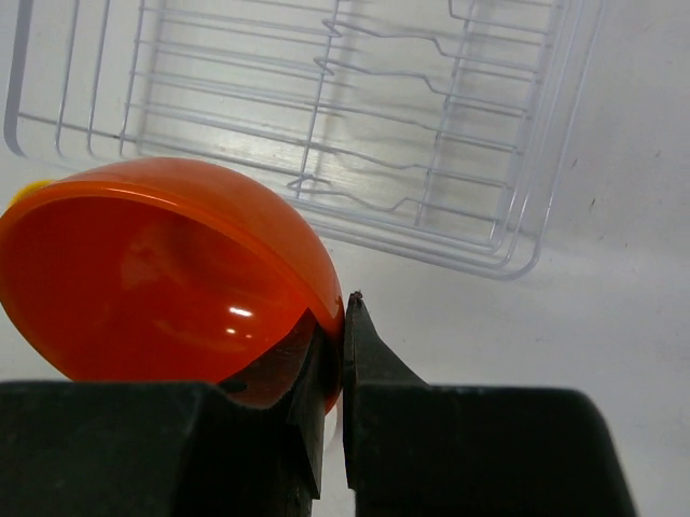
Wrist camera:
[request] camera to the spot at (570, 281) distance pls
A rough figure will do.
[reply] 14 inches
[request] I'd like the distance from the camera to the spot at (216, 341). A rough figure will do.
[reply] 7 inches
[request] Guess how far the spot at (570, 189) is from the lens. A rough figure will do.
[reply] 14 inches
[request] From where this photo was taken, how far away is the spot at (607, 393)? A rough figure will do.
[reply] 14 inches
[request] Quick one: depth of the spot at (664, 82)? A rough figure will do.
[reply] 13 inches
